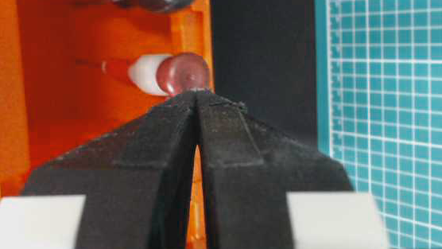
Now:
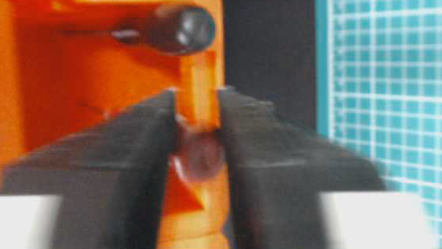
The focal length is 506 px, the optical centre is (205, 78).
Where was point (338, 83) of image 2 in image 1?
[335, 50]
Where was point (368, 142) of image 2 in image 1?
[364, 106]
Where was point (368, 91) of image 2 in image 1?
[364, 56]
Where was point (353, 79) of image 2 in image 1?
[349, 46]
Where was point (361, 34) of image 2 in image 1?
[356, 2]
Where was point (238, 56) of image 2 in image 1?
[243, 28]
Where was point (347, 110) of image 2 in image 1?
[345, 75]
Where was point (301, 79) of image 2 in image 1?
[302, 48]
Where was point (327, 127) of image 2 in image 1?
[326, 93]
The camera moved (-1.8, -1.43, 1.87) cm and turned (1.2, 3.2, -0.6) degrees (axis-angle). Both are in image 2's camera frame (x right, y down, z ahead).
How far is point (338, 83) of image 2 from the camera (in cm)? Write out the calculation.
Same point in image 1: (335, 50)
Lens distortion: small
Corrected for the turn = (335, 50) rotated by (-1.2, -3.2, 0.6) degrees = (305, 62)
Parallax in x = 305 − 338 = -33 px
Pixels from centre = 305 − 205 = 100 px
Depth = (focal length × move right − pixels from centre × move ahead) / parallax = (506 × (-1.8) − 100 × 1.87) / (-33) = (-910.8 − 187) / (-33) = -1097.8 / (-33) = 33.3 cm
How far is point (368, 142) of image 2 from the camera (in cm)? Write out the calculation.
Same point in image 1: (364, 106)
Lens distortion: small
Corrected for the turn = (364, 106) rotated by (-1.2, -3.2, 0.6) degrees = (333, 118)
Parallax in x = 333 − 368 = -35 px
Pixels from centre = 333 − 205 = 128 px
Depth = (focal length × move right − pixels from centre × move ahead) / parallax = (506 × (-1.8) − 128 × 1.87) / (-35) = (-910.8 − 239.36) / (-35) = -1150.16 / (-35) = 32.9 cm
